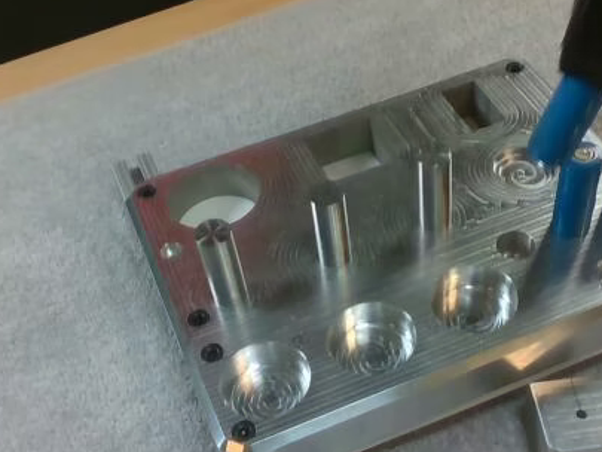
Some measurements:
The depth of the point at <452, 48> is 647 mm.
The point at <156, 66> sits 669 mm from the camera.
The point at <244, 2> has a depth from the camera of 716 mm.
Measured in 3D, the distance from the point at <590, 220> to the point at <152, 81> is 345 mm.
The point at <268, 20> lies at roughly 695 mm from the camera.
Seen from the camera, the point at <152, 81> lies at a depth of 658 mm.
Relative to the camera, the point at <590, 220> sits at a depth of 437 mm.
